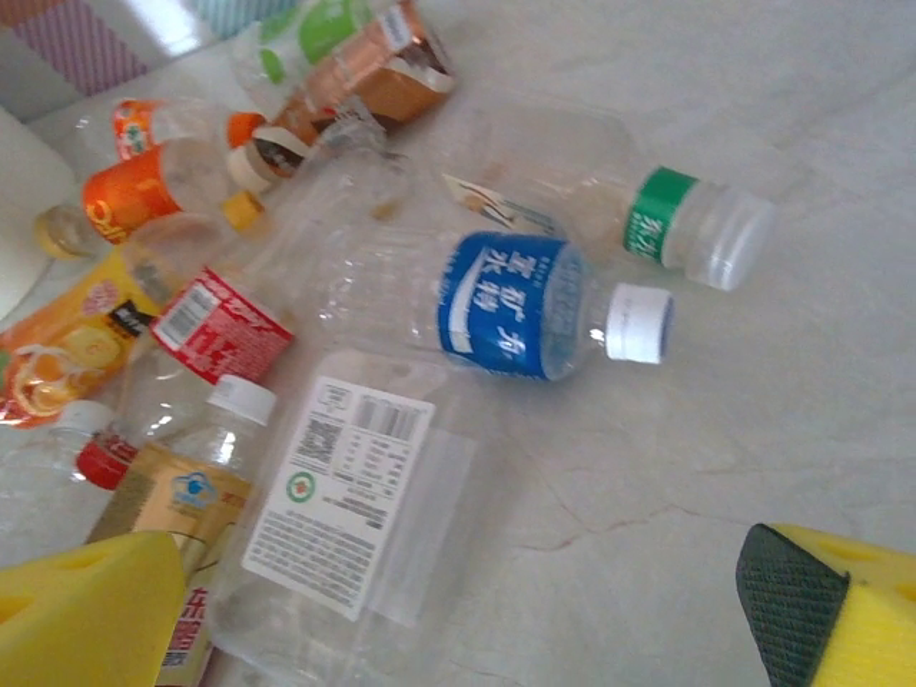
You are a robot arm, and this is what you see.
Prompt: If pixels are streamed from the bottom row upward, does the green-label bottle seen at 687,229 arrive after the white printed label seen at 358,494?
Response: yes

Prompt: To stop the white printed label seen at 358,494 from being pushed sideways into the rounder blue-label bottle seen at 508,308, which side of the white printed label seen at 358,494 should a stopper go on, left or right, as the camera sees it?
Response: right

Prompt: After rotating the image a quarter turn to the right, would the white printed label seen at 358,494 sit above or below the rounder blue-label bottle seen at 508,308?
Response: above

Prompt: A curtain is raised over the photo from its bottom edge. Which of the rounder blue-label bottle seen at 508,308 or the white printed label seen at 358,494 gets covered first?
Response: the white printed label

